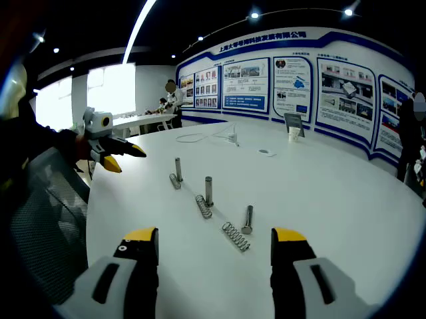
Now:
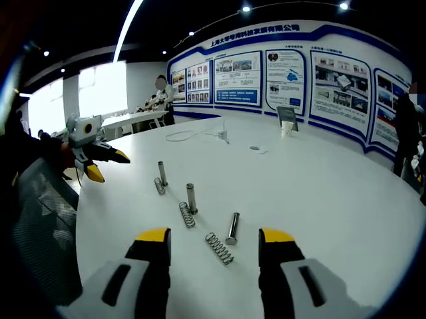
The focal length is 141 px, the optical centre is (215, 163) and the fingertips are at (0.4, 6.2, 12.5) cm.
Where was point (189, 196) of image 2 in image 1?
[206, 189]
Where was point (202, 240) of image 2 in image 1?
[219, 230]
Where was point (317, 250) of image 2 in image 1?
[323, 246]
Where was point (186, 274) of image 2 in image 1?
[202, 262]
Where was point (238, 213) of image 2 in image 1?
[252, 206]
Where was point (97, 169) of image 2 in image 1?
[114, 159]
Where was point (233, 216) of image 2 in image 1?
[247, 209]
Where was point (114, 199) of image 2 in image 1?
[128, 192]
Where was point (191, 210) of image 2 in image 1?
[207, 203]
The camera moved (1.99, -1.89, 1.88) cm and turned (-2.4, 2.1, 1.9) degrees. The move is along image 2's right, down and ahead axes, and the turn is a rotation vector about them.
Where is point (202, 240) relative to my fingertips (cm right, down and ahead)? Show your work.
In image 1: (219, 230)
Lens distortion: too large to triangulate
Estimated depth ~ 18.3 cm
Right of the camera ~ -1.9 cm
Down from the camera ~ 11.4 cm
From the fingertips = (right, down, depth) - fingertips = (-1.9, 11.4, 18.3) - (0.4, 6.2, 12.5) = (-2.3, 5.2, 5.8) cm
Between the fingers? no
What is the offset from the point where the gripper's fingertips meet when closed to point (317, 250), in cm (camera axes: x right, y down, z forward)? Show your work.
In image 1: (323, 246)
Lens distortion: too large to triangulate
Estimated depth ~ 14.2 cm
Right of the camera ~ 15.7 cm
Down from the camera ~ 13.5 cm
From the fingertips = (right, down, depth) - fingertips = (15.7, 13.5, 14.2) - (0.4, 6.2, 12.5) = (15.3, 7.3, 1.7) cm
Between the fingers? no
